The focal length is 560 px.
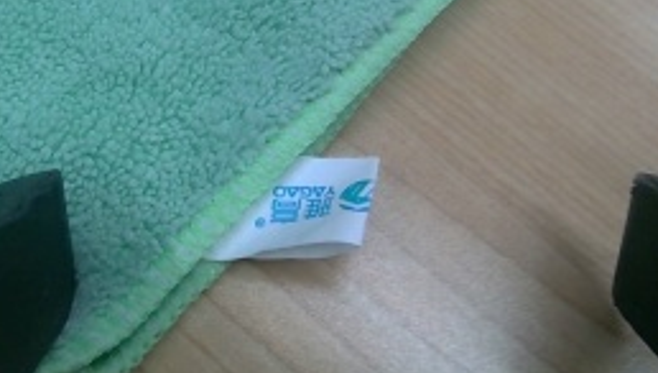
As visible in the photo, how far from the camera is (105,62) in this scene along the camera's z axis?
0.341ft

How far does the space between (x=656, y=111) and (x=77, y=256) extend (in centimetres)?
11.7

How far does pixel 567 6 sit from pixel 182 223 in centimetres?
9.9

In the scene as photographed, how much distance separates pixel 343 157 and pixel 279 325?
1.36 inches

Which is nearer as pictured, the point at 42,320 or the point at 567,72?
the point at 42,320

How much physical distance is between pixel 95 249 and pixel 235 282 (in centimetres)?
2.5

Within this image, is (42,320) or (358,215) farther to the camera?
(358,215)

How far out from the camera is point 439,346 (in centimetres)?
9.9

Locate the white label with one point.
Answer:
[304,210]

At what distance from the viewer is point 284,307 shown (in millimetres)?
99

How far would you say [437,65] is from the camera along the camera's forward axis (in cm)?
12.0

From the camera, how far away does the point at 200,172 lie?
9.8 centimetres

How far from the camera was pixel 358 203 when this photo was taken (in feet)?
0.33

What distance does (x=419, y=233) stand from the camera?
0.11 m

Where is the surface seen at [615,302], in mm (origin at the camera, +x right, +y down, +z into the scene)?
(50, 20, 101)

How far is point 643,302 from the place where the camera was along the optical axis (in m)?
0.08

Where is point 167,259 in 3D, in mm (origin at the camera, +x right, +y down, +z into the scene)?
(-28, 12, 93)
